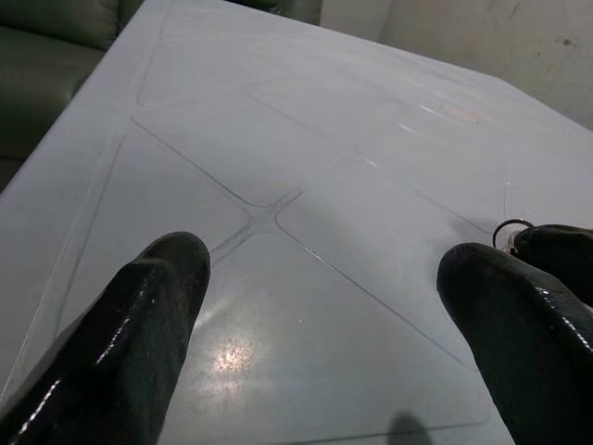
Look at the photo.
Operator: Can you tell how far the surface at (206, 70) is from the camera?
1) 0.65m 2) 2.73m 3) 1.34m 4) 0.32m
Robot: 4) 0.32m
Operator: does the surface at (521, 184) sit further than 0.2m away from the lens
1) Yes 2) No
Robot: 1) Yes
Operator: Which has more distance from the camera: the surface at (193, 389) or the surface at (379, 163)?
1) the surface at (193, 389) 2) the surface at (379, 163)
Robot: 2) the surface at (379, 163)
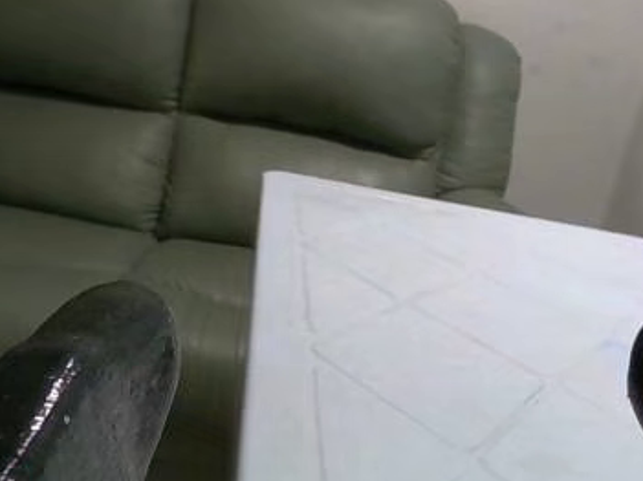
Operator: Can you tell how far the surface at (2, 359) is from the camera?
1) 0.05m 2) 0.08m
Robot: 2) 0.08m
Operator: does the surface at (490, 447) sit further than 0.2m away from the lens
1) No 2) Yes
Robot: 2) Yes
Operator: Which has more distance from the camera: the surface at (310, 216) or the surface at (400, 410)?
1) the surface at (310, 216) 2) the surface at (400, 410)
Robot: 1) the surface at (310, 216)
